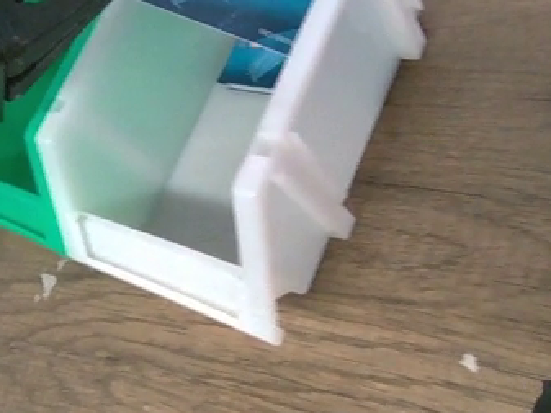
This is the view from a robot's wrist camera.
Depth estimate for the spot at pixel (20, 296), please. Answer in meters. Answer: 0.353 m
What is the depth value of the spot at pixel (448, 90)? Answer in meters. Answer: 0.282 m
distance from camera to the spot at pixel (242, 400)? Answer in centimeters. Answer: 26.6 cm
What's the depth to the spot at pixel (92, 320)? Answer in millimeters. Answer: 321 mm
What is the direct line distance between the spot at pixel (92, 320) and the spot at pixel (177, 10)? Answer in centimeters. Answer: 16.2 cm
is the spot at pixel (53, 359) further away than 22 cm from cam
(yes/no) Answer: yes
